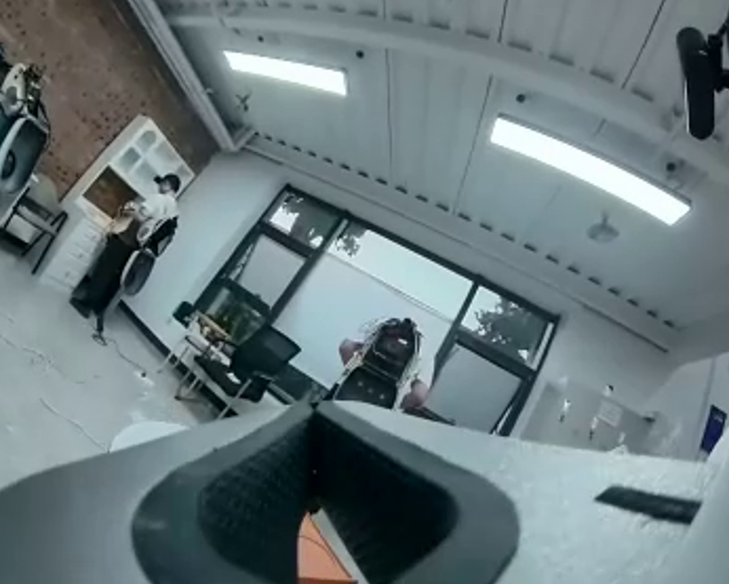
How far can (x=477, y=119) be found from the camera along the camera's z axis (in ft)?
7.027

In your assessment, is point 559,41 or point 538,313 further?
point 538,313

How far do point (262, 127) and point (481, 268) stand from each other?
10.818 ft

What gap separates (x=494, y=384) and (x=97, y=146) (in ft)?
16.260

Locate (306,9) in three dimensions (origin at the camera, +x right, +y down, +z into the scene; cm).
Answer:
(-35.7, -211.1, 180.7)

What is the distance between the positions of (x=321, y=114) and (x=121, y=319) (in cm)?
324.4

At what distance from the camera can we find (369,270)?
3709mm

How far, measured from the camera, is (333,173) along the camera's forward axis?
3672 millimetres

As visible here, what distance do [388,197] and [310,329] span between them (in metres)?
1.745

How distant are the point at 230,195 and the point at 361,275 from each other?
2.015 metres

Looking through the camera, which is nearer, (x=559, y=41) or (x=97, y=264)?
(x=559, y=41)

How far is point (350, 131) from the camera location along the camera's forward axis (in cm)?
299.6

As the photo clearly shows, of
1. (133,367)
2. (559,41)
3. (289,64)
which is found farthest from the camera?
(133,367)

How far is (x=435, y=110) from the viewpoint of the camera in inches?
89.15

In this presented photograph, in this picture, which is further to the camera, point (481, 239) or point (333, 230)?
point (333, 230)

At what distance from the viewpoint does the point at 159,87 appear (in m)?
2.709

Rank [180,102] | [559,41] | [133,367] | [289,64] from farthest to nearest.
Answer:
[180,102] → [133,367] → [289,64] → [559,41]

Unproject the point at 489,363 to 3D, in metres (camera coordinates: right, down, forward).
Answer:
(1.331, 0.769, 3.363)

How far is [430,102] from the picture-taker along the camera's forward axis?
7.220 ft

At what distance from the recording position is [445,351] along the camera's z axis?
11.159 ft

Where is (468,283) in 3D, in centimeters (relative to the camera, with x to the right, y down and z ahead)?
(118.0, -8.2, 360.3)

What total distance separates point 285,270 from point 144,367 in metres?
1.953

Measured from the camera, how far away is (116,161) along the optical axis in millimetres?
2492
